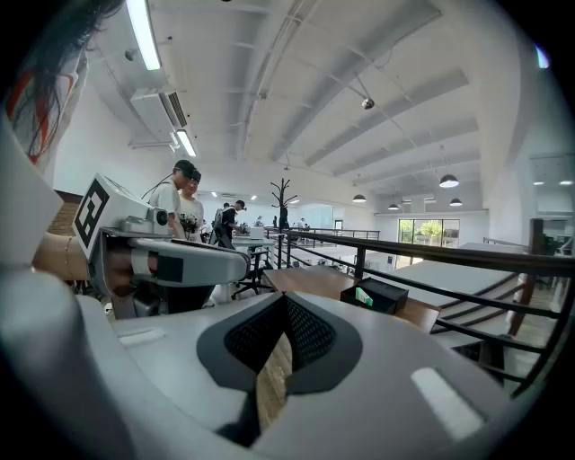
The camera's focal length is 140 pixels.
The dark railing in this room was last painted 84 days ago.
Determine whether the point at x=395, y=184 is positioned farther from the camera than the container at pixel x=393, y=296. Yes.
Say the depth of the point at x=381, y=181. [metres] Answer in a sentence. The camera sees the point at x=381, y=181 at a depth of 4.72 metres.
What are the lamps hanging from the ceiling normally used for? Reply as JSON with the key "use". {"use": "lighting the room"}
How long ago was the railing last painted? 84 days ago
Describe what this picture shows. A wide-angle view past a gripper's jaws shows a bright, white-walled indoor space with a dark railing, a wooden table holding a black box, and several people standing on the left.
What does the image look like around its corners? Dark, with black vignetting
